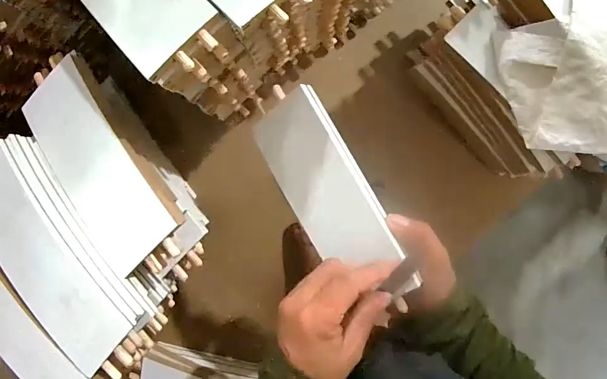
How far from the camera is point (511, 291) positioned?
1.977 feet

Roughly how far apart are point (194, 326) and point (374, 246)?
30.7 centimetres

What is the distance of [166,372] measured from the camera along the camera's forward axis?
16.30 inches

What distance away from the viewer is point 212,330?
482 mm

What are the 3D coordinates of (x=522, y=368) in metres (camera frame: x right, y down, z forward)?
(0.183, 0.151, 0.269)

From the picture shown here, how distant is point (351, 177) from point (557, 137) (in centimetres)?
20.5

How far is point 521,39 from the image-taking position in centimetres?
30.5

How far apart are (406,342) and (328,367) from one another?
0.278 ft

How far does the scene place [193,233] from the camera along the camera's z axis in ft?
1.113

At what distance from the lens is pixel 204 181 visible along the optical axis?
479 mm

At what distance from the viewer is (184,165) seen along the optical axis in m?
0.479

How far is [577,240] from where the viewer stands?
60.1 cm

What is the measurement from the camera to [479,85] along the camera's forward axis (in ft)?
1.266

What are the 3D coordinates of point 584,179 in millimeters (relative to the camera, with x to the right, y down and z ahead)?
(508, -39, 586)

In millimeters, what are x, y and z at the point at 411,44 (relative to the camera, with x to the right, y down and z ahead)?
(127, -191, 469)
